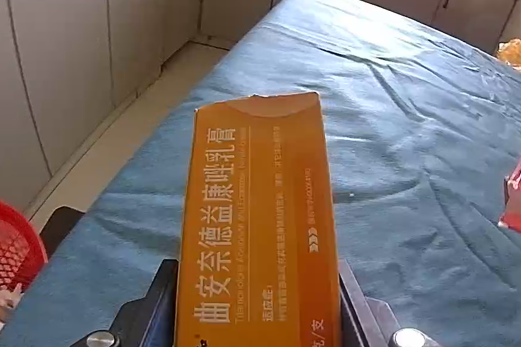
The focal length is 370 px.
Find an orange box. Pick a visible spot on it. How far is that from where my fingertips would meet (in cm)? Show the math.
Where the fingertips would meet: pixel (254, 270), depth ≈ 13.1 cm
Orange box: pixel (257, 254), depth ≈ 10.5 cm
Forward = object depth - fingertip depth = 10.5 - 13.1 = -2.6 cm
Right of the fingertips ≈ 0.1 cm
Down from the fingertips ≈ -1.2 cm
Total distance = √(forward² + right² + down²) = √((-2.6)² + 0.1² + (-1.2)²) = 2.9 cm
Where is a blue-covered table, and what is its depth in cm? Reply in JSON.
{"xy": [426, 146], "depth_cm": 33.2}
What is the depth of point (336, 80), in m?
0.38
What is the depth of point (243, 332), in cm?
9.3
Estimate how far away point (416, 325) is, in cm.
20.0
